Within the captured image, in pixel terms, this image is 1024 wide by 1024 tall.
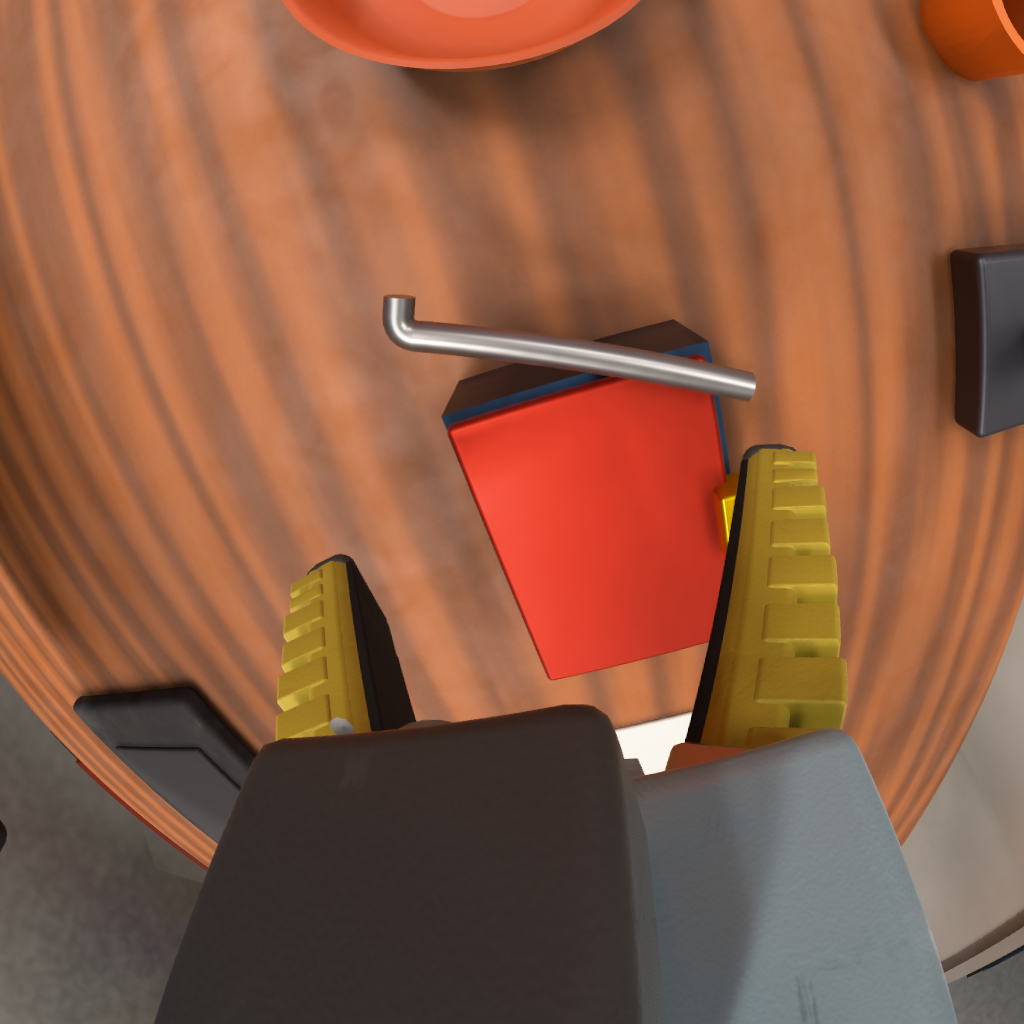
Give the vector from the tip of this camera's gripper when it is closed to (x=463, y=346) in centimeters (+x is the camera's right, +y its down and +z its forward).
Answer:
(-2.4, -5.8, 0.8)

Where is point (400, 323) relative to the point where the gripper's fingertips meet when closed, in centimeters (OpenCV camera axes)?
(-4.3, -6.5, 0.5)

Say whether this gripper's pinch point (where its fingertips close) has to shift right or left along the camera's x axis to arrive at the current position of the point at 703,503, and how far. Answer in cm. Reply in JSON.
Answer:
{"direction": "right", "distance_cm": 6.4}

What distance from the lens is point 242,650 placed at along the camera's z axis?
32.8cm

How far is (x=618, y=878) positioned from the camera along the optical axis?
0.024 metres

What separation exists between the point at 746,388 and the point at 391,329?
0.111 meters

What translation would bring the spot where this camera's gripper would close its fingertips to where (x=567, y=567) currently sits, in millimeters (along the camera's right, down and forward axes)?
(12, 13, 69)

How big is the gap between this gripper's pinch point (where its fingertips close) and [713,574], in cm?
10.3

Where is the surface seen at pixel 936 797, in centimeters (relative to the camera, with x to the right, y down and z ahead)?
(86.1, 57.9, 71.2)

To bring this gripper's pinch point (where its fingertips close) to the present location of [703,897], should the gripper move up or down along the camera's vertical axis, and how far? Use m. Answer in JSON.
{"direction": "down", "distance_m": 0.024}

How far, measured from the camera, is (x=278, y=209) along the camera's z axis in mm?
193

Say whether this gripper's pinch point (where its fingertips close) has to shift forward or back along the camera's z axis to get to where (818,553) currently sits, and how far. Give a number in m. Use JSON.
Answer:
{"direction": "back", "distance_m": 0.057}

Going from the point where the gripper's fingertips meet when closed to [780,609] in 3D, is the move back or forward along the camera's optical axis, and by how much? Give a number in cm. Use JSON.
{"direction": "back", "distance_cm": 6.7}

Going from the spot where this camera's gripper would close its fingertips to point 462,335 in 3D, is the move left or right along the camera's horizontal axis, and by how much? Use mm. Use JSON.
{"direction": "left", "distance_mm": 25}

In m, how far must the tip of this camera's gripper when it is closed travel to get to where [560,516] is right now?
0.058

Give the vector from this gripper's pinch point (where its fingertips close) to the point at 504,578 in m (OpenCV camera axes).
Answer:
(-0.014, 0.027, 0.144)

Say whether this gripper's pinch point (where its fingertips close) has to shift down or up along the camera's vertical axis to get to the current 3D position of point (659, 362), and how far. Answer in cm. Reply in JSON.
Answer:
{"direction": "up", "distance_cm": 5.4}

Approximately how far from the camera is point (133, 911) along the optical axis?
58.08 inches
